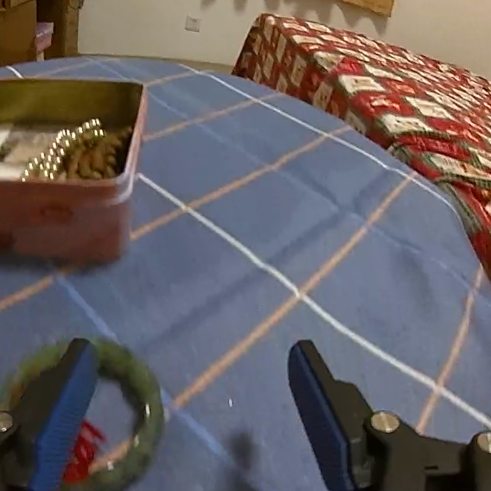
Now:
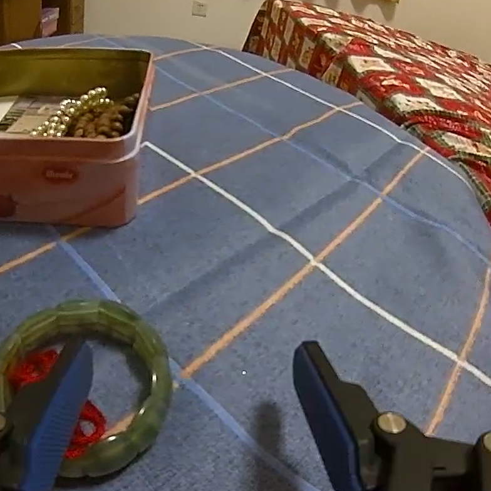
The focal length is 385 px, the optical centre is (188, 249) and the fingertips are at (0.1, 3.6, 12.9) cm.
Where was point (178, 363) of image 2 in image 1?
[169, 394]
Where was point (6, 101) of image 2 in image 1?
[2, 128]
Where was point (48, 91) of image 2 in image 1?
[43, 118]
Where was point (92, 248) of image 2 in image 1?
[88, 284]
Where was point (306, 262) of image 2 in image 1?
[291, 294]
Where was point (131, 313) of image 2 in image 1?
[125, 348]
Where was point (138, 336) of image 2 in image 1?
[132, 370]
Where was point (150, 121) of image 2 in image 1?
[143, 152]
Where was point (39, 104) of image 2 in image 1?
[34, 133]
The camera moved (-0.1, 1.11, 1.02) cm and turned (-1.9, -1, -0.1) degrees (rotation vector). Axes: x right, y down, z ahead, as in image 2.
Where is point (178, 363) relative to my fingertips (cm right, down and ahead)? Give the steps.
In image 1: (169, 394)
Lens distortion: too large to triangulate
Depth ≈ 14.1 cm
Right of the camera = (x - centre x) × depth / focal length = (178 - 188) × 14.1 / 385 = -0.4 cm
Down from the camera = (y - centre y) × depth / focal length = (363 - 249) × 14.1 / 385 = 4.2 cm
From the fingertips = (right, down, depth) - fingertips = (-0.4, 4.2, 14.1) - (0.1, 3.6, 12.9) = (-0.5, 0.6, 1.2) cm
Between the fingers? maybe
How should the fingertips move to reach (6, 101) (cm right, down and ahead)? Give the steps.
In image 1: (2, 128)
Lens distortion: too large to triangulate
Depth ≈ 27.9 cm
Right of the camera ≈ -15.2 cm
Down from the camera ≈ -12.4 cm
From the fingertips = (right, down, depth) - fingertips = (-15.2, -12.4, 27.9) - (0.1, 3.6, 12.9) = (-15.3, -16.0, 15.0) cm
Between the fingers? no
